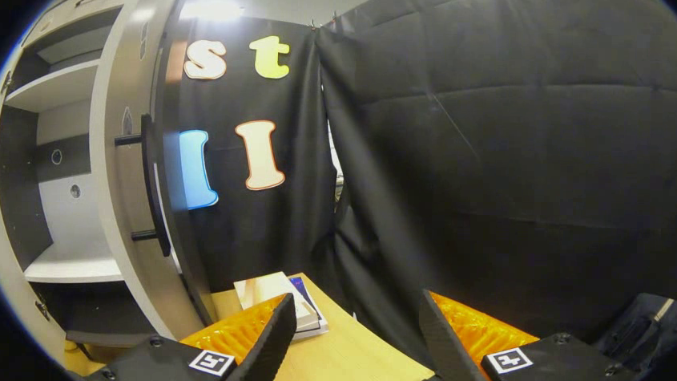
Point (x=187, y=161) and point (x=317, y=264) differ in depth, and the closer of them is point (x=187, y=161).
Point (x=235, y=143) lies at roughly 92.5 cm from the camera.
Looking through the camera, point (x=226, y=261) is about 88.8 cm away.
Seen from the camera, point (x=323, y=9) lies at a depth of 113.8 cm.
